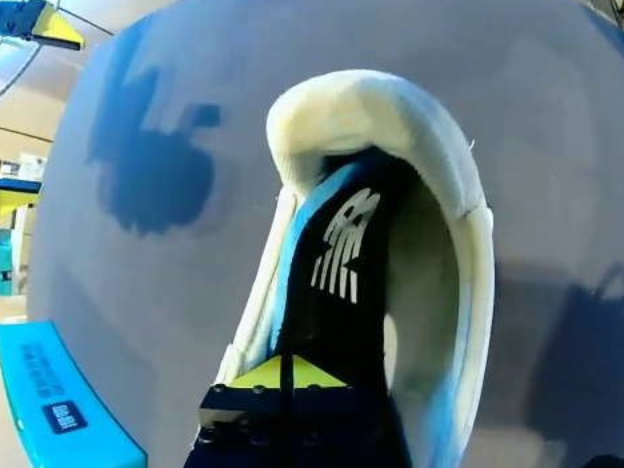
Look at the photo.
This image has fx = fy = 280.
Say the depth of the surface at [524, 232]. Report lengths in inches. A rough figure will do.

approx. 5 inches

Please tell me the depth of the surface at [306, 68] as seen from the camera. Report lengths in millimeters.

approx. 197 millimeters

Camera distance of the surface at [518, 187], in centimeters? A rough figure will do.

approx. 13 centimeters

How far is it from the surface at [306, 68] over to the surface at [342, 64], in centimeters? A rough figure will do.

approx. 3 centimeters

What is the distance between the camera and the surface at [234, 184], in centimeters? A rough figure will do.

approx. 21 centimeters

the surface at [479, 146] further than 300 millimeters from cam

no

